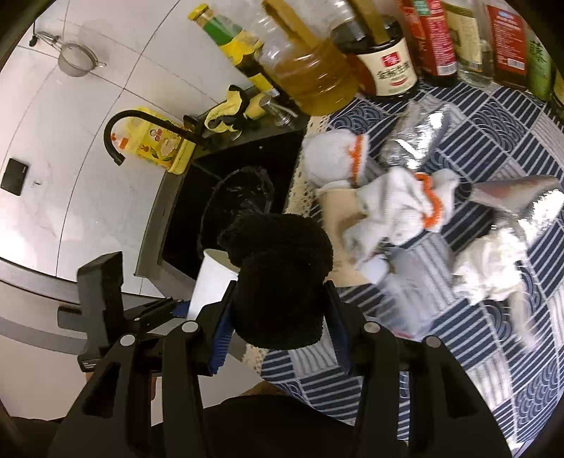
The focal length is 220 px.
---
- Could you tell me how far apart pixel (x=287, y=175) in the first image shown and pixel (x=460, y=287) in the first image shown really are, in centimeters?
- 35.3 centimeters
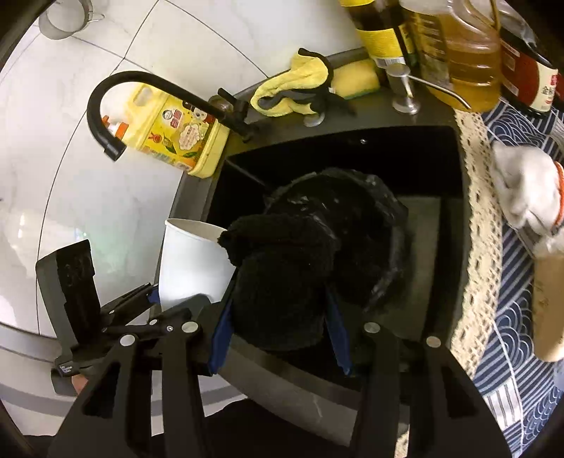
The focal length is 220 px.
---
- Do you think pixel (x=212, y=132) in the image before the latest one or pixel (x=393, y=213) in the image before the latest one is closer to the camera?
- pixel (x=393, y=213) in the image before the latest one
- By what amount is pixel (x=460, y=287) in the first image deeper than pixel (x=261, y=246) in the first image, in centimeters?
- 4.5 centimeters
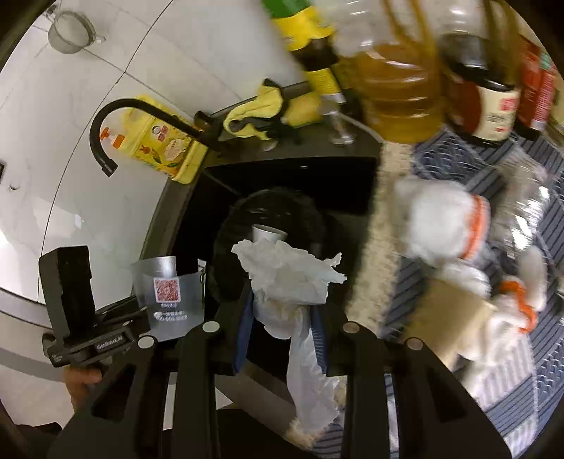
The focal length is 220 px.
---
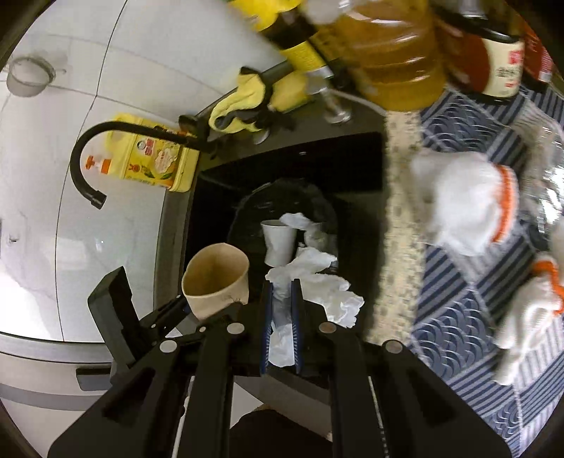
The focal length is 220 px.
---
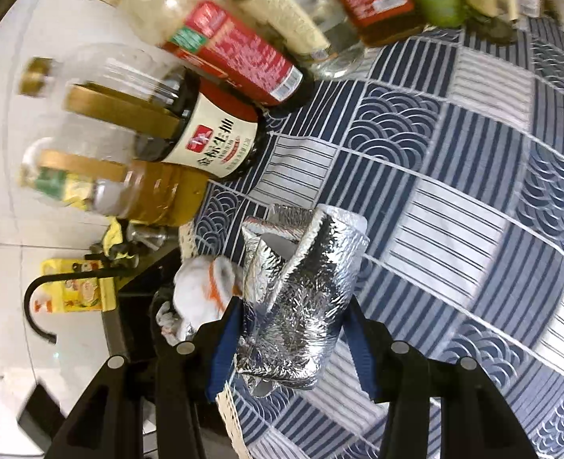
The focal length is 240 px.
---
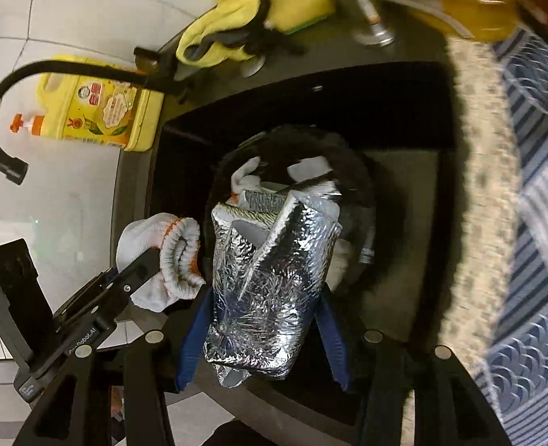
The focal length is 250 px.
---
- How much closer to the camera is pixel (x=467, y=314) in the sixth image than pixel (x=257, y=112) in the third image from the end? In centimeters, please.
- 18.7 centimeters
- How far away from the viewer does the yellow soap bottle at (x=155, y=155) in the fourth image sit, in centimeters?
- 39.2 centimeters
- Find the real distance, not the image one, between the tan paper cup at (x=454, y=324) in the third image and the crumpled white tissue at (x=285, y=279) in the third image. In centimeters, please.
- 12.6 centimeters
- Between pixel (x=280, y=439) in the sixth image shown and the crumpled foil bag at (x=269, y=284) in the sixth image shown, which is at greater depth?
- pixel (x=280, y=439) in the sixth image shown
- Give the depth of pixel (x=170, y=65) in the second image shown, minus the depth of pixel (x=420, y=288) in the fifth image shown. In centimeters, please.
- 15.1 centimeters
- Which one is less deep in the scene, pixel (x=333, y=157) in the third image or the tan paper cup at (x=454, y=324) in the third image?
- the tan paper cup at (x=454, y=324) in the third image
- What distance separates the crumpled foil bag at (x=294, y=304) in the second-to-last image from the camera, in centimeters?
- 9.3 centimeters
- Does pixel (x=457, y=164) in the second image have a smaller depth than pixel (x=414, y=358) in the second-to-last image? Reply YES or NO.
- NO
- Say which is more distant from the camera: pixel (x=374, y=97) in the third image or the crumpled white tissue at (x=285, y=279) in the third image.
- pixel (x=374, y=97) in the third image
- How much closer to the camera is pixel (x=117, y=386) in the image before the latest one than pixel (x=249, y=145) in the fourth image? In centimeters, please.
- 29.8 centimeters
